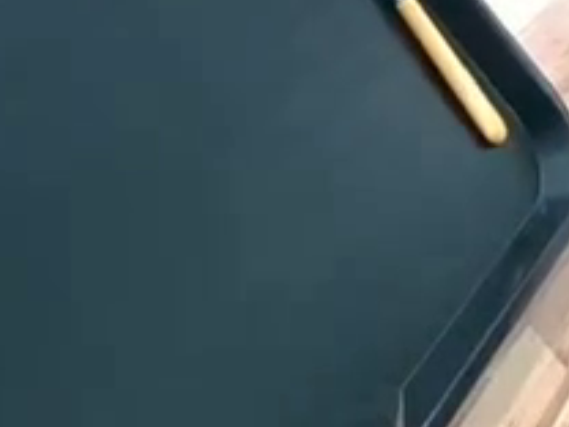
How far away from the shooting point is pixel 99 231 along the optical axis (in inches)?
14.57

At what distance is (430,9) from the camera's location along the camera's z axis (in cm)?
52.8

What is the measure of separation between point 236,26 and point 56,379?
19.7 centimetres

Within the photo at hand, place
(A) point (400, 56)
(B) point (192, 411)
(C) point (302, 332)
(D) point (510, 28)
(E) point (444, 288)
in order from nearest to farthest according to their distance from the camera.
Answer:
(B) point (192, 411), (C) point (302, 332), (E) point (444, 288), (A) point (400, 56), (D) point (510, 28)

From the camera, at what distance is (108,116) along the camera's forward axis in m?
0.395

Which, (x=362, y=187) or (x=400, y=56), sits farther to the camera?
(x=400, y=56)

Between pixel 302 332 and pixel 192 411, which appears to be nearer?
pixel 192 411

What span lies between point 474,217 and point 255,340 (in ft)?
0.525

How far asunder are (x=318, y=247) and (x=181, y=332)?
0.083 meters

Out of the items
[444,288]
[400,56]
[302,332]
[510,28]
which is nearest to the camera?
[302,332]

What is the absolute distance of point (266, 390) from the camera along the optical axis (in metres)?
0.375

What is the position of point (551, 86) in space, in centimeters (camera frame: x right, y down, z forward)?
(17.6, -8.5, 57.2)

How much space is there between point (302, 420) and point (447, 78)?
0.747 feet

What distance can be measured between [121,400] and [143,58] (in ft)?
0.506

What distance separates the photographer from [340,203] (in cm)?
43.6

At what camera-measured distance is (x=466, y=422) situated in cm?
42.0

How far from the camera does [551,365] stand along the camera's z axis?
46.5 cm

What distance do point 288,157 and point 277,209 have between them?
30 millimetres

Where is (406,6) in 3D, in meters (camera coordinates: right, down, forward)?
(0.070, -0.118, 0.511)

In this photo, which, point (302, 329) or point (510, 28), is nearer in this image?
point (302, 329)

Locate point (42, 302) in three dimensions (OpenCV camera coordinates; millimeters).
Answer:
(-86, 33, 348)

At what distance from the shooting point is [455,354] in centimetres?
42.0

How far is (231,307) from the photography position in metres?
0.384
